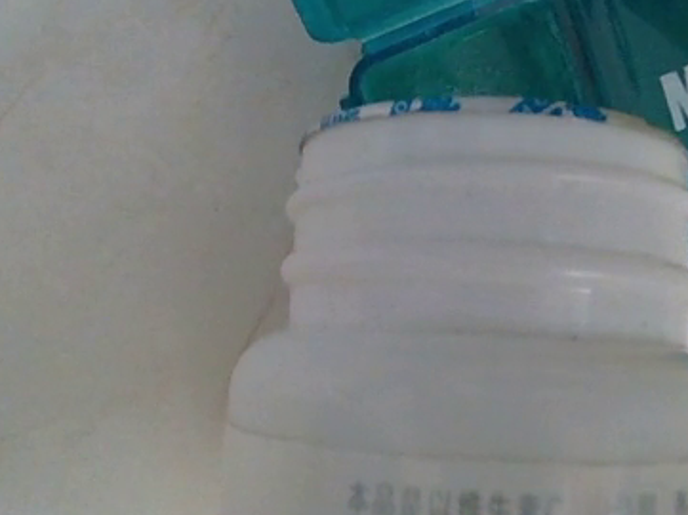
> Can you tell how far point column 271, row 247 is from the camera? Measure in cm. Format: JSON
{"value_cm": 11.2}
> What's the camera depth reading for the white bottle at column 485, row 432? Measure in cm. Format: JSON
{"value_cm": 5.2}
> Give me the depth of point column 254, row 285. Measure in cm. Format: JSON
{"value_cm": 11.4}
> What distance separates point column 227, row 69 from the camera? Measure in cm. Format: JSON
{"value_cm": 10.6}
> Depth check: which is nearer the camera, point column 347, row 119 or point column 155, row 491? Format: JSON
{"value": "point column 347, row 119"}
